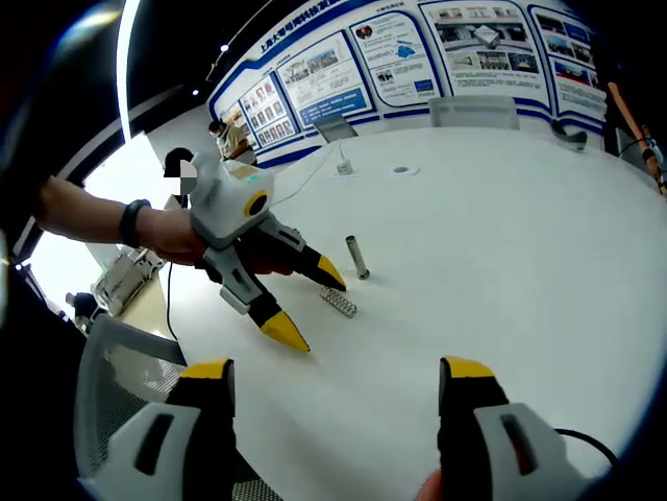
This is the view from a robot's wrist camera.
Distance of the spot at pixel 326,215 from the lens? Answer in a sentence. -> Looking through the camera, the spot at pixel 326,215 is about 431 millimetres away.
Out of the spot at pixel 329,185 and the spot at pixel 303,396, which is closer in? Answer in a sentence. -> Measured from the camera, the closer of the spot at pixel 329,185 and the spot at pixel 303,396 is the spot at pixel 303,396.
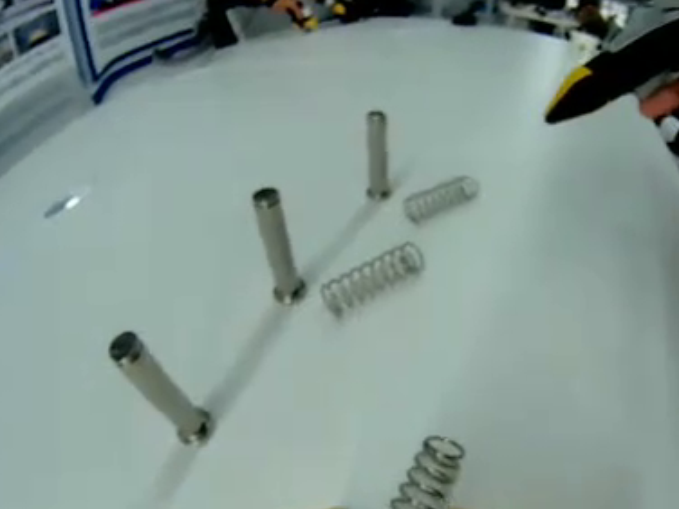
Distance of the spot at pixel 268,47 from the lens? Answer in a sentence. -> Looking through the camera, the spot at pixel 268,47 is about 913 millimetres away.
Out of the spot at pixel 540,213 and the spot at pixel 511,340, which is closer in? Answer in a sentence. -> Measured from the camera, the closer of the spot at pixel 540,213 and the spot at pixel 511,340 is the spot at pixel 511,340.
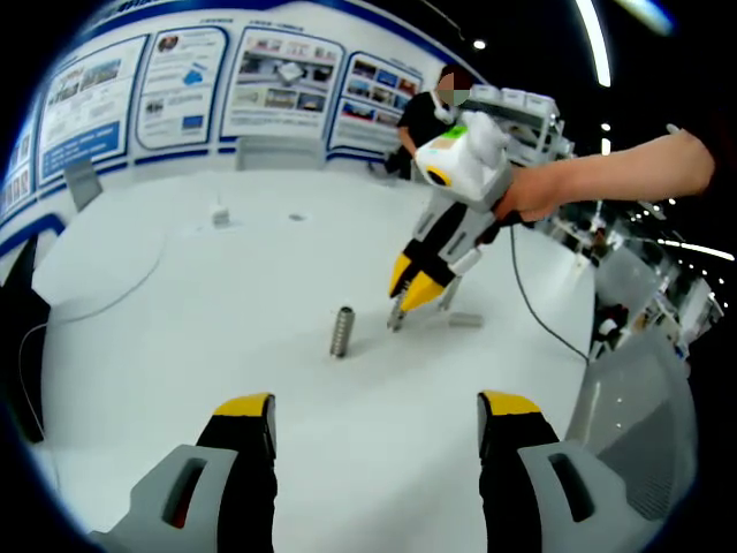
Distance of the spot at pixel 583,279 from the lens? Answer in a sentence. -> Looking through the camera, the spot at pixel 583,279 is about 744 millimetres away.
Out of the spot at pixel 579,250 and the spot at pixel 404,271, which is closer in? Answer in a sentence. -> Measured from the camera, the closer of the spot at pixel 579,250 and the spot at pixel 404,271 is the spot at pixel 404,271.
